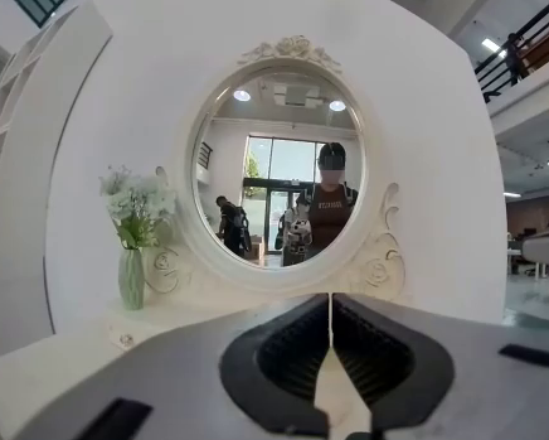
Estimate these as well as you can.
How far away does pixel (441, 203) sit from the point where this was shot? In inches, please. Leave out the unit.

16.9

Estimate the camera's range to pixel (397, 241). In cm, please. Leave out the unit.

39.5

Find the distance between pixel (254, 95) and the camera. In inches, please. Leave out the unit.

19.5

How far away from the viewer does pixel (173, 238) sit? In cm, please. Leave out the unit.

44.8

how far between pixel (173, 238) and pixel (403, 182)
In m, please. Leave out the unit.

0.618

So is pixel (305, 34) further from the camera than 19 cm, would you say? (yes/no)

yes

